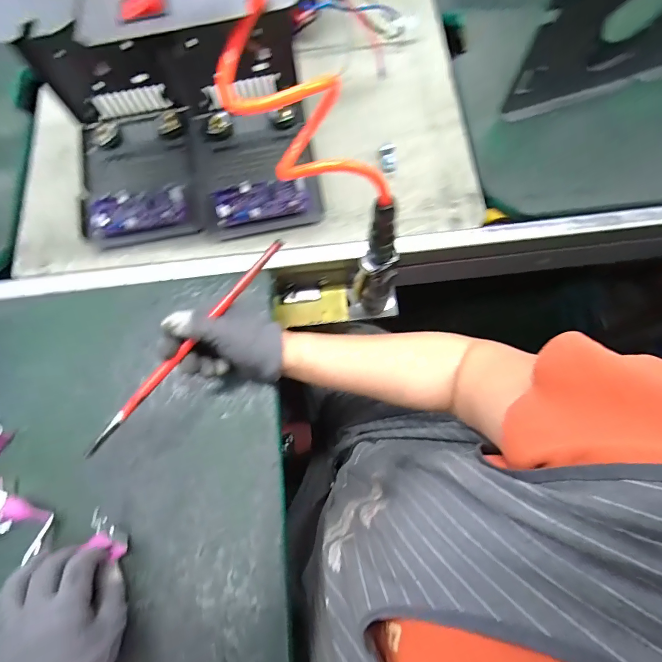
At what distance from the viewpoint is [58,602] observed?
29.8 centimetres

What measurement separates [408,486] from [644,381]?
186 mm

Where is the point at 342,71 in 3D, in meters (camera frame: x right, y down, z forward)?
(0.016, -0.359, 0.508)

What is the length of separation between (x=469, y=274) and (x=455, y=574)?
16.48 inches

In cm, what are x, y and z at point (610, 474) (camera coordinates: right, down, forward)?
(12.1, 6.2, 15.9)

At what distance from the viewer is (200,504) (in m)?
0.380

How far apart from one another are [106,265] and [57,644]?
37.8 centimetres

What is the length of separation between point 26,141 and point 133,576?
22.96 inches

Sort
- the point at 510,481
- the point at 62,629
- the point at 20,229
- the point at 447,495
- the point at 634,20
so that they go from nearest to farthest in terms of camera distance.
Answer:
the point at 510,481, the point at 447,495, the point at 62,629, the point at 634,20, the point at 20,229

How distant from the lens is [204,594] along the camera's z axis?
0.354 m

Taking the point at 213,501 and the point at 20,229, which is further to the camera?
the point at 20,229

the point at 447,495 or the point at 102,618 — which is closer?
the point at 447,495

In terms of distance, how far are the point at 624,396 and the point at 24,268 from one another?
619mm

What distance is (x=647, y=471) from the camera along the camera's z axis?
0.148m

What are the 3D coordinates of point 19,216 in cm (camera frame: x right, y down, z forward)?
(-41.7, -15.3, 49.3)

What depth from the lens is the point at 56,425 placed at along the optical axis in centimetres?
41.0

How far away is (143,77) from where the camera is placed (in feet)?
1.510

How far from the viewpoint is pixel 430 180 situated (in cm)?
47.6

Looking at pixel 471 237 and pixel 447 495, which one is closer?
pixel 447 495

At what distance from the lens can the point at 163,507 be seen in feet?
1.239

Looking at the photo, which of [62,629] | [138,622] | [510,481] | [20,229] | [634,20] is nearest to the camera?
[510,481]

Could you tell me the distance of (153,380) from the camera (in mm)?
341

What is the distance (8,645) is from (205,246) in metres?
0.402
